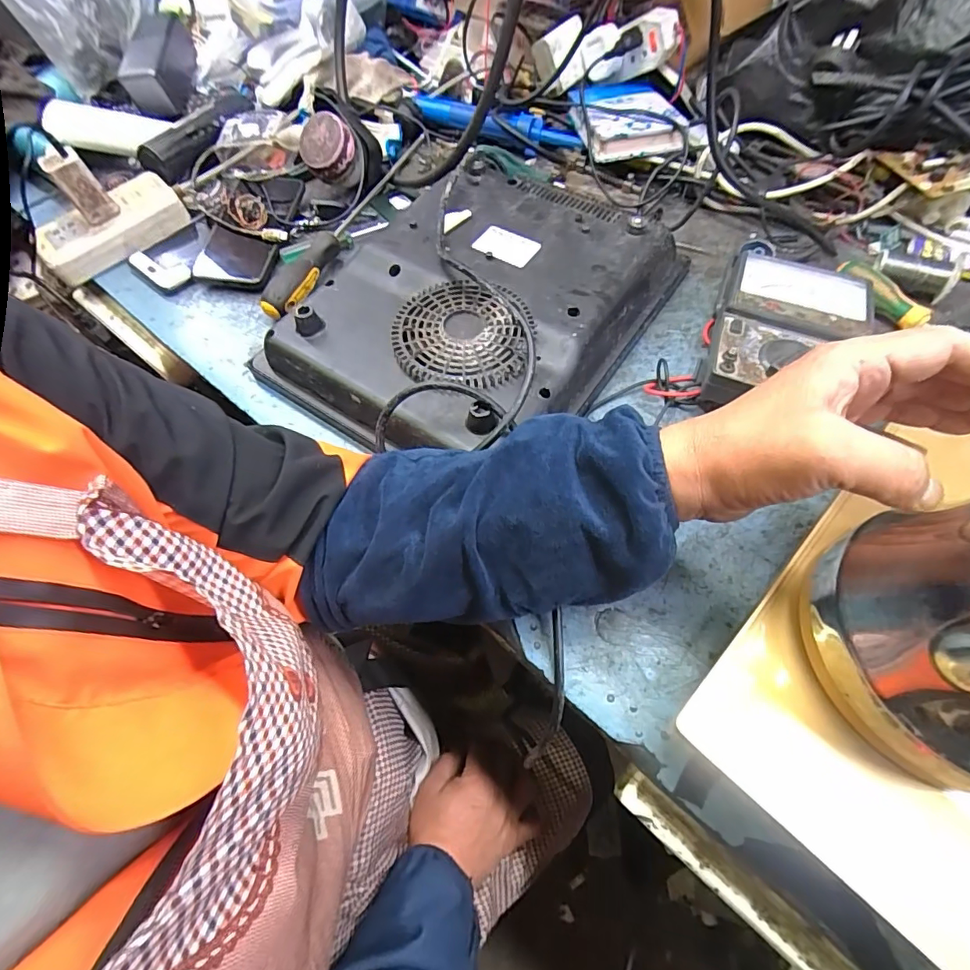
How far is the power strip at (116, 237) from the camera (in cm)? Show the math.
Endpoints: (44, 265), (177, 195)
Actual size ≈ 16.1 cm
Size in pixels = √((177 - 44)² + (265 - 195)²) = 150 px
Focal length ≈ 490 px
Distance = focal length · actual size / size in pixels = 490 · 16.1 / 150 = 52.6 cm
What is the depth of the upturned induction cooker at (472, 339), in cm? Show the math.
Endpoints: (558, 189), (366, 447)
Actual size ≈ 29.2 cm
Size in pixels = √((558 - 366)² + (447 - 189)²) = 322 px
Distance = focal length · actual size / size in pixels = 490 · 29.2 / 322 = 44.4 cm
